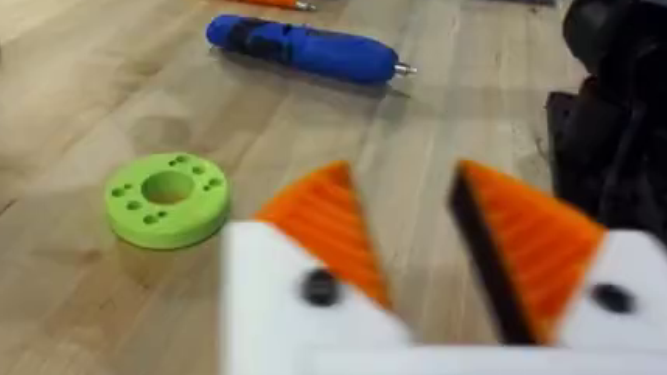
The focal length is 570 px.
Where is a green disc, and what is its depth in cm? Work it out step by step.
Position in the image: (168, 189)
Edge pixels: (106, 200), (229, 200)
Span in pixels = 229 - 106 = 123 px
Actual span ≈ 8.5 cm
Depth = focal length · actual span / span in pixels = 570 · 8.5 / 123 = 39.4 cm
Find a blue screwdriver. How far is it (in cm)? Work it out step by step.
Position in the image: (344, 56)
Edge pixels: (207, 29), (416, 71)
Span in pixels = √((416 - 207)² + (71 - 29)²) = 213 px
Actual span ≈ 22.3 cm
Depth = focal length · actual span / span in pixels = 570 · 22.3 / 213 = 59.7 cm
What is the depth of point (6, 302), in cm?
34.2
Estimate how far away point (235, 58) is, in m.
0.612
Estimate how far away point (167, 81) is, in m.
0.565
